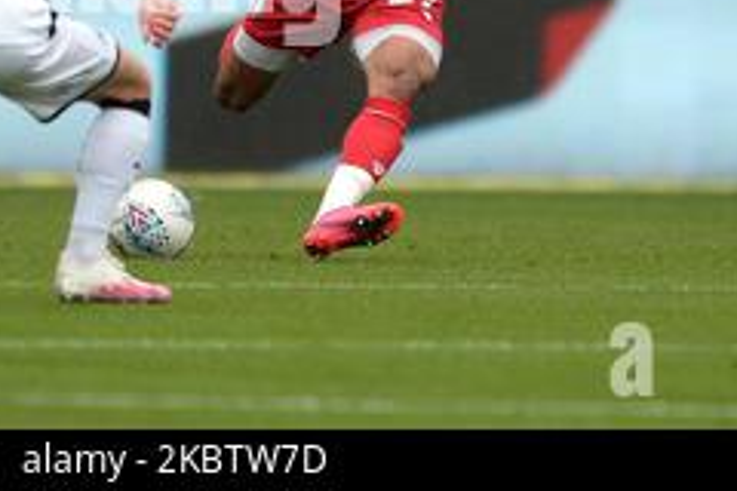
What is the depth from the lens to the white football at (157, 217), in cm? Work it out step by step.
Edges: (112, 221), (194, 221)
Real size parallel to the image plane ~ 29.8 cm
Size in the image = 194 - 112 = 82 px
Focal length ~ 3500 px
Distance from the camera = focal length * real size / size in the image = 3500 * 29.8 / 82 = 1272.0 cm
